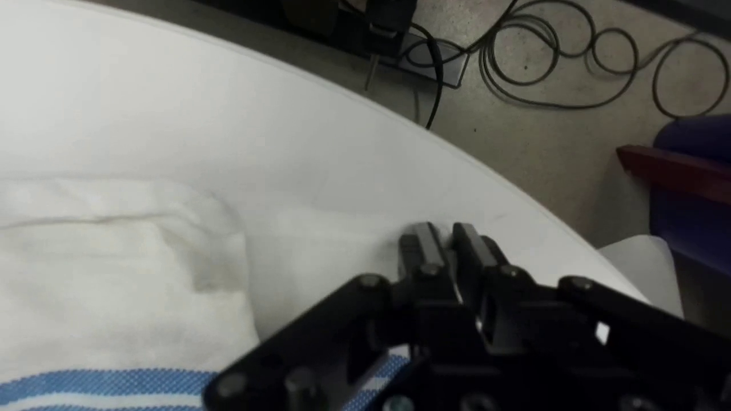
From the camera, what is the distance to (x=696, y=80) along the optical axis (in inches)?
32.51

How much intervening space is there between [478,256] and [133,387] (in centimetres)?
13.2

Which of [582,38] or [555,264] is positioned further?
[582,38]

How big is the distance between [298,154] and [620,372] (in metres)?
0.123

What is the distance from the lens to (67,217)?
0.156m

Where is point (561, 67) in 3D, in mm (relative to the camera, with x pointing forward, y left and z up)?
(802, -372, 268)

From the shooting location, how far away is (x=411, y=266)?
0.142 metres

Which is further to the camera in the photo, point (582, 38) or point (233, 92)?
point (582, 38)

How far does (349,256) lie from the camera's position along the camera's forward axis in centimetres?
17.5

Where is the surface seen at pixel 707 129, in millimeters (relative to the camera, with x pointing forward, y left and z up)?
(712, -579, 131)

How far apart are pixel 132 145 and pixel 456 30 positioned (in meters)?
0.739

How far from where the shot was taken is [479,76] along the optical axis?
0.794 m

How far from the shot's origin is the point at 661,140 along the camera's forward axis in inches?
32.01

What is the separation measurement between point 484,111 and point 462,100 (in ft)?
0.157

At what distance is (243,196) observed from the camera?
168mm

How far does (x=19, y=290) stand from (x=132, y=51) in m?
0.095

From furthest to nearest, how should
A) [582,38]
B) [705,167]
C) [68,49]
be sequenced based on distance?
[582,38] → [705,167] → [68,49]

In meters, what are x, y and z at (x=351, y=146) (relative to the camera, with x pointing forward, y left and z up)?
(0.161, 0.006, 0.023)

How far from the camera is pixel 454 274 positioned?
0.484 ft

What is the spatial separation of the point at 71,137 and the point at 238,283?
0.081m

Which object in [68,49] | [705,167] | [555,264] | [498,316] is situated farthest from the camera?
[705,167]

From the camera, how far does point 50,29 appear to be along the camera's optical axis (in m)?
0.146

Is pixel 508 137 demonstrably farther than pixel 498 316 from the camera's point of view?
Yes
